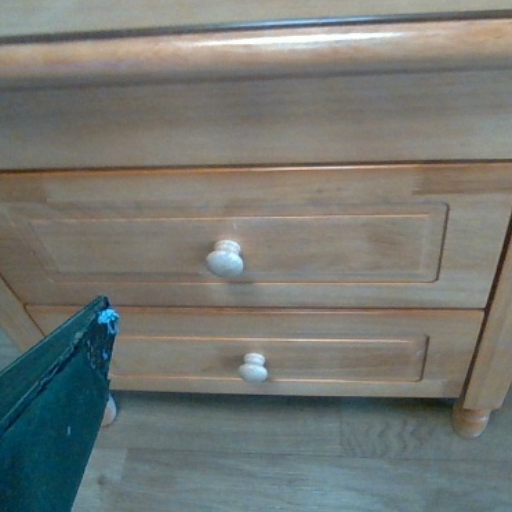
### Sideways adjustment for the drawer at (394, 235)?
Right 6.3 centimetres.

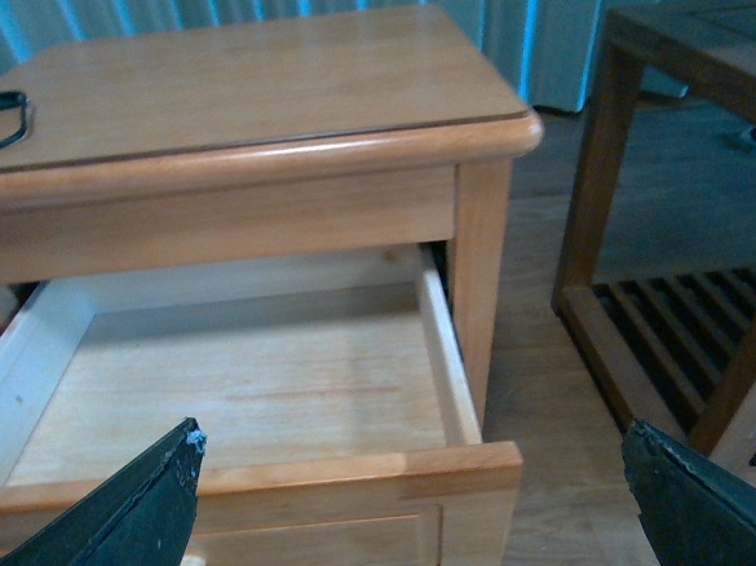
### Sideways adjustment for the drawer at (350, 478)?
Left 1.3 centimetres.

